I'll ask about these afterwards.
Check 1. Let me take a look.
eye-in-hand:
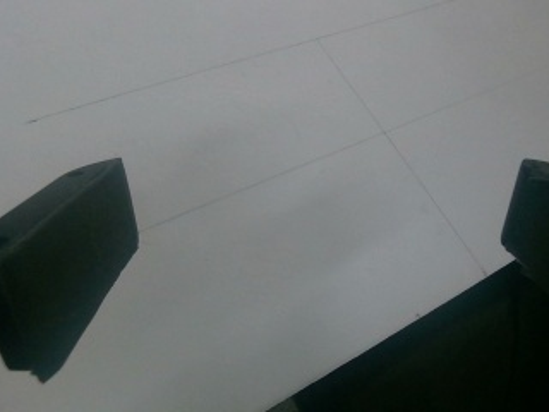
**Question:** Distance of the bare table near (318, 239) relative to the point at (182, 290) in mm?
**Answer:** 77 mm.

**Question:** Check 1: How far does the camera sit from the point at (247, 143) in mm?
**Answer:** 232 mm.

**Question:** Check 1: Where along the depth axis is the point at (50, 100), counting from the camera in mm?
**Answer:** 233 mm.

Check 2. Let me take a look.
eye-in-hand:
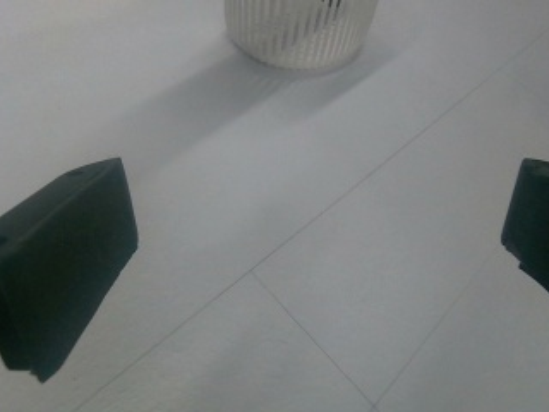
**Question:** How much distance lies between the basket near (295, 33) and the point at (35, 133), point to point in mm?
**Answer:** 184 mm.

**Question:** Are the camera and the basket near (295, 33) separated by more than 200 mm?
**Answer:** Yes.

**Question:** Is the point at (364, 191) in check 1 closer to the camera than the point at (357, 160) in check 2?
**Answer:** Yes.

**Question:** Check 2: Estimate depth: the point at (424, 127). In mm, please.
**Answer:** 284 mm.

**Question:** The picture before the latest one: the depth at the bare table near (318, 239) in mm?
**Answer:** 208 mm.

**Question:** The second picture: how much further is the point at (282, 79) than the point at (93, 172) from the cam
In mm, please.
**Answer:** 214 mm.

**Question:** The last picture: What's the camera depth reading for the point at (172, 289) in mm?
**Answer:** 199 mm.

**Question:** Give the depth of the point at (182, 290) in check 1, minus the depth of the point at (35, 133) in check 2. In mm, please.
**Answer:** -50 mm.

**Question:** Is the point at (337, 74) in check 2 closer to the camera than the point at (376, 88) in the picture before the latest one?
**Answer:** No.

